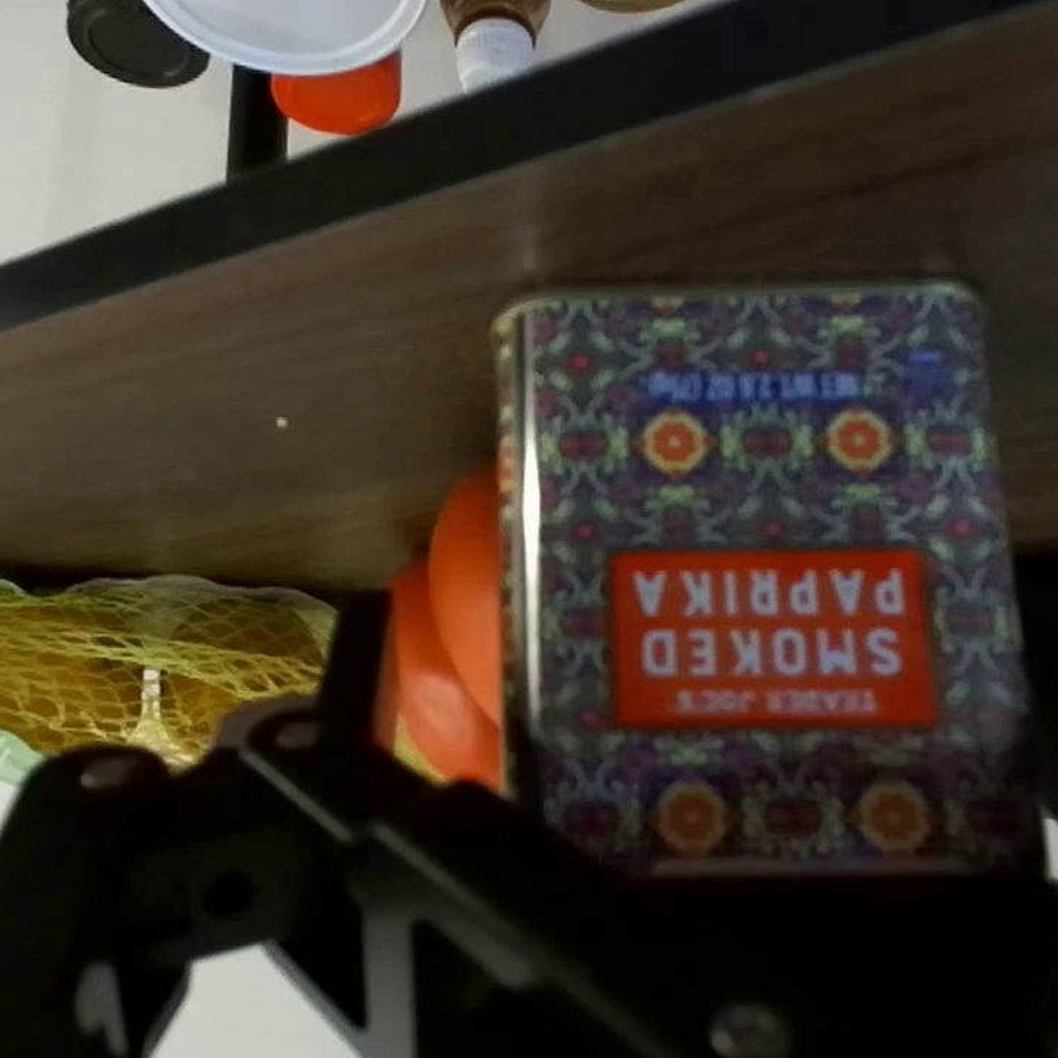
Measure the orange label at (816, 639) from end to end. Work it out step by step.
Actual size ≈ 3.7 cm
Edge pixels: (613, 639), (927, 639)
Apparent size = 927 - 613 = 314 px
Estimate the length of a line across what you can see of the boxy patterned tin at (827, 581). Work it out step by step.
Actual size ≈ 6.0 cm
Edge pixels: (507, 592), (1009, 575)
Apparent size = √((1009 - 507)² + (592 - 575)²) = 502 px
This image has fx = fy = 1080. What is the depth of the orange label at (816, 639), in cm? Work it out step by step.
Depth = focal length × actual size / apparent size = 1080 × 3.7 / 314 = 12.7 cm
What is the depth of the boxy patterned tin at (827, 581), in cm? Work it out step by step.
Depth = focal length × actual size / apparent size = 1080 × 6.0 / 502 = 12.9 cm
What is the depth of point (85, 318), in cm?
14.4
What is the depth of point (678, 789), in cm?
12.2
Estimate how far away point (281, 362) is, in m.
0.158
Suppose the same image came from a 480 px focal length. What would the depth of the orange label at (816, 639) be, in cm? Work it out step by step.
Depth = focal length × actual size / apparent size = 480 × 3.7 / 314 = 5.7 cm
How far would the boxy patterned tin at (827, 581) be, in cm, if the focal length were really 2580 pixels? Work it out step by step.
Depth = focal length × actual size / apparent size = 2580 × 6.0 / 502 = 30.8 cm
